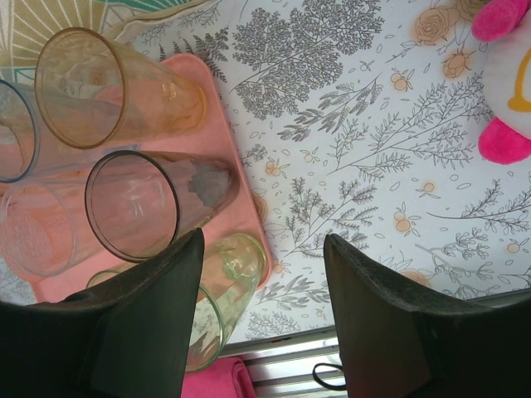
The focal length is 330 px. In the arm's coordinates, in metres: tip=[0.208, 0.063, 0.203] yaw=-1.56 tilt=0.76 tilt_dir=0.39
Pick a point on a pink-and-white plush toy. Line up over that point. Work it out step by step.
Pink-and-white plush toy: pixel (506, 83)
Spot straight below the gripper: (330, 186)
Offset right in the picture: about 0.127 m
Offset up in the picture: about 0.086 m
Picture right, in the arm's axes = (cos(yaw), sin(yaw)) = (cos(-1.56), sin(-1.56)) = (0.011, -1.000)
Picture up, in the arm's axes = (-sin(yaw), cos(yaw)) = (1.000, 0.011)
Move = offset right * picture right + offset up * picture up = 0.127 * (0.011, -1.000) + 0.086 * (1.000, 0.011) = (0.087, -0.126) m
New position = tip + move = (0.208, 0.063) + (0.087, -0.126) = (0.295, -0.063) m
Length of the move = sqrt(0.087^2 + (-0.126)^2) = 0.153 m
Lined up to begin with (within 0.02 m)? 0.153 >= 0.02, so no
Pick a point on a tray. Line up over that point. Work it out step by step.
Tray: pixel (238, 167)
Spot straight below the gripper: (330, 186)
Offset right in the picture: about -0.096 m
Offset up in the picture: about 0.016 m
Picture right, in the arm's axes = (cos(yaw), sin(yaw)) = (cos(-1.56), sin(-1.56)) = (0.011, -1.000)
Picture up, in the arm's axes = (-sin(yaw), cos(yaw)) = (1.000, 0.011)
Move = offset right * picture right + offset up * picture up = -0.096 * (0.011, -1.000) + 0.016 * (1.000, 0.011) = (0.015, 0.096) m
New position = tip + move = (0.208, 0.063) + (0.015, 0.096) = (0.223, 0.159) m
Length of the move = sqrt(0.015^2 + 0.096^2) = 0.097 m
Lined up to begin with (within 0.02 m)? 0.097 >= 0.02, so no
